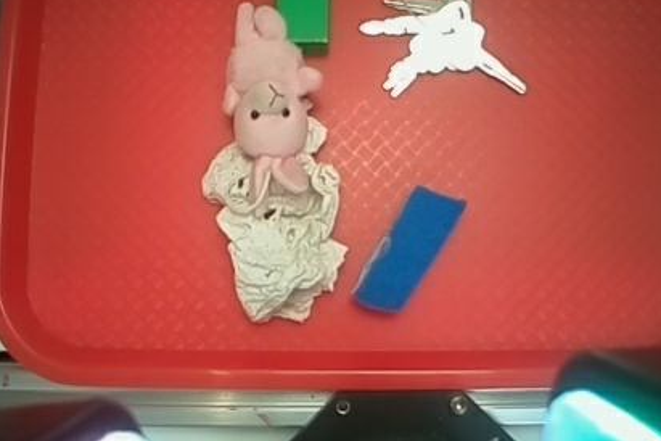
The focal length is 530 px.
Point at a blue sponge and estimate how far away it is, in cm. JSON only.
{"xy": [409, 248], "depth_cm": 29.2}
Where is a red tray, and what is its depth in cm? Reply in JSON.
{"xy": [578, 255], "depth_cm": 30.4}
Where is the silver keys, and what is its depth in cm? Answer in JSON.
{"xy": [447, 44], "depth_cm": 31.2}
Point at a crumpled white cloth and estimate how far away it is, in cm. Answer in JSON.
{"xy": [275, 235], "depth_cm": 28.8}
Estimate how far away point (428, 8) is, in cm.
31.4
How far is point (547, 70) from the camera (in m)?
0.313
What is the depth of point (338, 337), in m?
0.298
